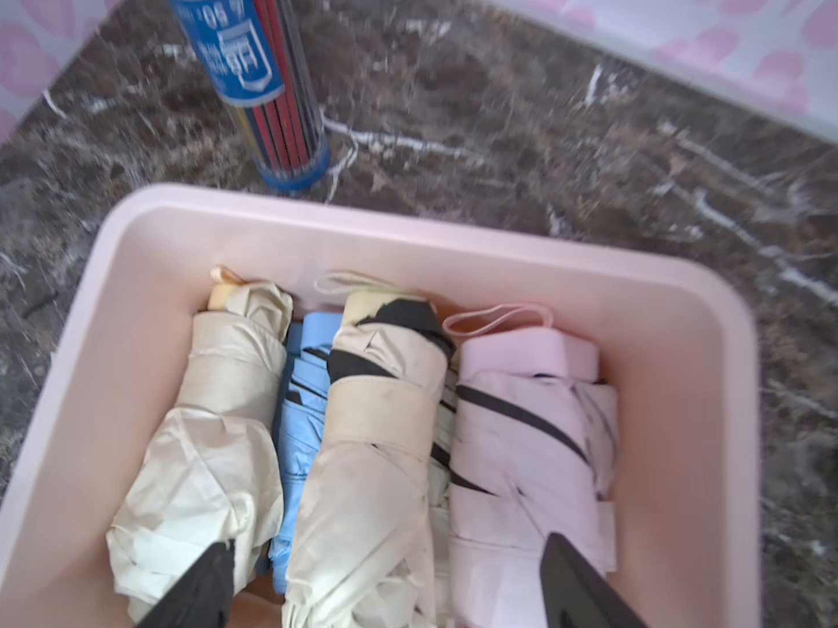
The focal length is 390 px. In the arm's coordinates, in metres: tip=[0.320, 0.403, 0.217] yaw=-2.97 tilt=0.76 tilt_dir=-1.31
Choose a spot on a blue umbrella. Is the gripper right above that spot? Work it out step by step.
Blue umbrella: at (296, 416)
Spot straight below the gripper: (394, 530)
Gap right in the picture ≈ -0.056 m
Gap up in the picture ≈ 0.048 m
Picture right, in the arm's axes = (cos(yaw), sin(yaw)) = (cos(-2.97), sin(-2.97)) = (-0.985, -0.171)
Picture up, in the arm's axes = (-sin(yaw), cos(yaw)) = (0.171, -0.985)
Move = gap right · picture right + gap up · picture up = -0.056 · (-0.985, -0.171) + 0.048 · (0.171, -0.985) = (0.063, -0.038) m
Goal = tip + move = (0.320, 0.403) + (0.063, -0.038) = (0.383, 0.365) m
Length of the move = √(0.063² + (-0.038)²) = 0.074 m
Lined up (within 0.02 m)? 0.074 ≥ 0.02, so no
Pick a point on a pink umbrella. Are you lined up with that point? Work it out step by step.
Pink umbrella: at (529, 453)
Spot straight below the gripper: (394, 530)
Gap right in the picture ≈ 0.060 m
Gap up in the picture ≈ 0.028 m
Picture right, in the arm's axes = (cos(yaw), sin(yaw)) = (cos(-2.97), sin(-2.97)) = (-0.985, -0.171)
Picture up, in the arm's axes = (-sin(yaw), cos(yaw)) = (0.171, -0.985)
Move = gap right · picture right + gap up · picture up = 0.060 · (-0.985, -0.171) + 0.028 · (0.171, -0.985) = (-0.054, -0.038) m
Goal = tip + move = (0.320, 0.403) + (-0.054, -0.038) = (0.266, 0.365) m
Length of the move = √((-0.054)² + (-0.038)²) = 0.066 m
Lined up (within 0.02 m)? 0.066 ≥ 0.02, so no
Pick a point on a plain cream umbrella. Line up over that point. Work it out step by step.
Plain cream umbrella: at (213, 440)
Spot straight below the gripper: (394, 530)
Gap right in the picture ≈ -0.092 m
Gap up in the picture ≈ 0.035 m
Picture right, in the arm's axes = (cos(yaw), sin(yaw)) = (cos(-2.97), sin(-2.97)) = (-0.985, -0.171)
Picture up, in the arm's axes = (-sin(yaw), cos(yaw)) = (0.171, -0.985)
Move = gap right · picture right + gap up · picture up = -0.092 · (-0.985, -0.171) + 0.035 · (0.171, -0.985) = (0.097, -0.019) m
Goal = tip + move = (0.320, 0.403) + (0.097, -0.019) = (0.417, 0.384) m
Length of the move = √(0.097² + (-0.019)²) = 0.099 m
Lined up before moving (within 0.02 m)? 0.099 ≥ 0.02, so no
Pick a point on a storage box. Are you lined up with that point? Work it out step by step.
Storage box: at (416, 228)
Spot straight below the gripper: (394, 530)
Gap right in the picture ≈ 0.013 m
Gap up in the picture ≈ 0.122 m
Picture right, in the arm's axes = (cos(yaw), sin(yaw)) = (cos(-2.97), sin(-2.97)) = (-0.985, -0.171)
Picture up, in the arm's axes = (-sin(yaw), cos(yaw)) = (0.171, -0.985)
Move = gap right · picture right + gap up · picture up = 0.013 · (-0.985, -0.171) + 0.122 · (0.171, -0.985) = (0.008, -0.122) m
Goal = tip + move = (0.320, 0.403) + (0.008, -0.122) = (0.328, 0.281) m
Length of the move = √(0.008² + (-0.122)²) = 0.122 m
Lined up (within 0.02 m)? 0.122 ≥ 0.02, so no
